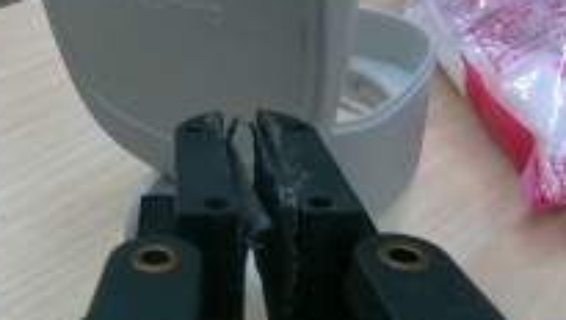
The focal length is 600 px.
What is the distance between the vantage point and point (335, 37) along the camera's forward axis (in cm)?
10.8

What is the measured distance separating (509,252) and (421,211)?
3.8cm

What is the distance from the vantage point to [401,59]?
0.637 feet

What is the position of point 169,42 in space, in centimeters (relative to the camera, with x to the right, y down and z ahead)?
(-2.3, -2.3, 11.7)

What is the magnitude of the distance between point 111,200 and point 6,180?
0.191 ft

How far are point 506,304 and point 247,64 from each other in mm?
179

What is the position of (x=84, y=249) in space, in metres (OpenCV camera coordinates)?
(-0.086, 0.039, 0.252)

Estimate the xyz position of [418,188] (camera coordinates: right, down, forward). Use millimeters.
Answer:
(61, 13, 291)

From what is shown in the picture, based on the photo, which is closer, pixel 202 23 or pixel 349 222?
pixel 349 222

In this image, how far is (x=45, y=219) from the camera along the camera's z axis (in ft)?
0.873

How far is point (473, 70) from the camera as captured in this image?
12.26 inches

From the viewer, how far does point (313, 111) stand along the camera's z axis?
9.9cm

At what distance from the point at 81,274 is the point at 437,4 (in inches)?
9.53

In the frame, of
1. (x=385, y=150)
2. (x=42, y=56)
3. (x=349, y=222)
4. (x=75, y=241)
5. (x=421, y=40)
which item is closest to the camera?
(x=349, y=222)

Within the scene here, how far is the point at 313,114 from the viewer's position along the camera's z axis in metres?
0.099

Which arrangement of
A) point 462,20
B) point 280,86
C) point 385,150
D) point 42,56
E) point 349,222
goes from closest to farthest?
1. point 349,222
2. point 280,86
3. point 385,150
4. point 462,20
5. point 42,56

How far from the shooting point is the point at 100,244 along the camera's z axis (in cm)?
25.5

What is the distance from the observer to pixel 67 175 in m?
0.292

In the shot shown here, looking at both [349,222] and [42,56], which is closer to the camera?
[349,222]

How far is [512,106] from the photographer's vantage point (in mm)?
288

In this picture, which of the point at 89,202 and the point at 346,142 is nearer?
the point at 346,142

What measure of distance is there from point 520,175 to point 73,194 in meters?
0.210
